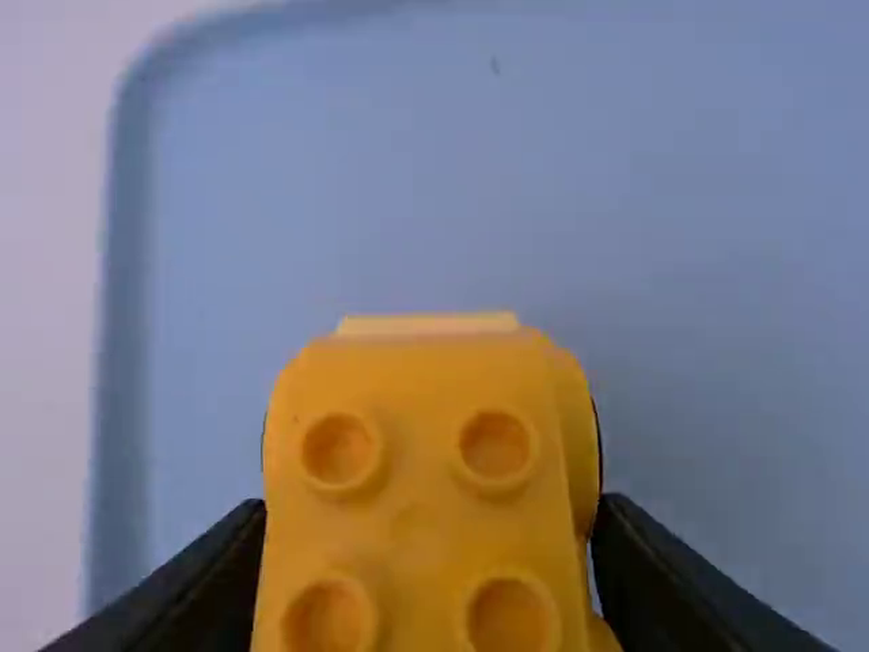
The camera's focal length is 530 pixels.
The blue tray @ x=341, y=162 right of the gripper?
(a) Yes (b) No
b
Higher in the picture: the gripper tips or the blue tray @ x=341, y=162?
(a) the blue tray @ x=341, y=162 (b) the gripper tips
a
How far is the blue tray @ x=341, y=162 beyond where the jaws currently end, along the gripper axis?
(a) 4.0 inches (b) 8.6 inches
a
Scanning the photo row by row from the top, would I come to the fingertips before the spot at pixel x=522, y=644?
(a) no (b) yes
b
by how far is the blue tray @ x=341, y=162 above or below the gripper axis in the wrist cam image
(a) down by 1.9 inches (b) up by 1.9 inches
b
